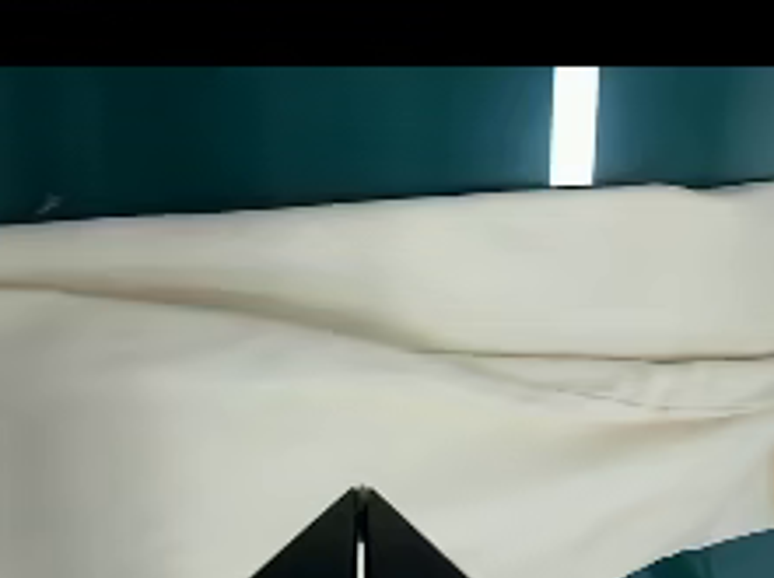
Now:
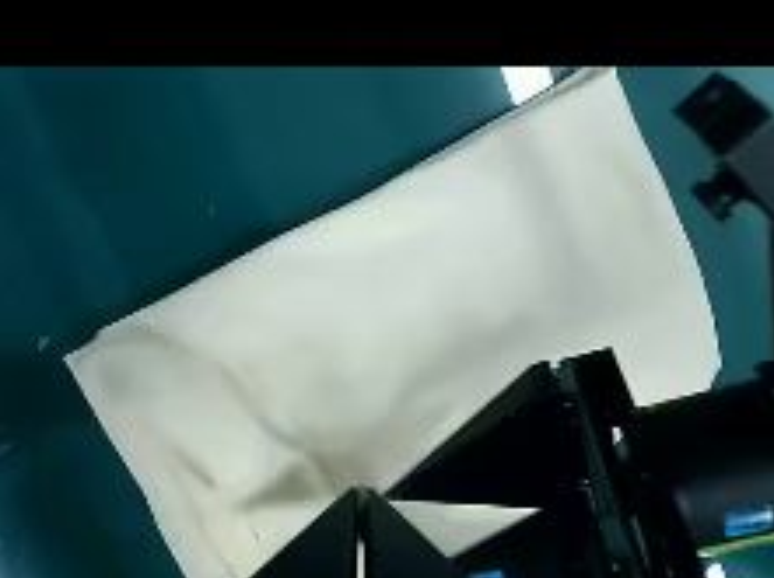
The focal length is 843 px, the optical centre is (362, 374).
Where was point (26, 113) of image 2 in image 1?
out of view
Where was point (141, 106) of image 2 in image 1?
out of view
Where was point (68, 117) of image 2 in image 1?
out of view
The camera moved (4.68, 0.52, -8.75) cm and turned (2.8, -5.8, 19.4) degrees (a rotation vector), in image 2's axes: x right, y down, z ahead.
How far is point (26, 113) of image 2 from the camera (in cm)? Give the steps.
In image 1: out of view, so can't triangulate
Depth by eye ~ 35.4 cm
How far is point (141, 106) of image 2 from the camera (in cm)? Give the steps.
In image 1: out of view, so can't triangulate
Depth by eye ~ 37.2 cm
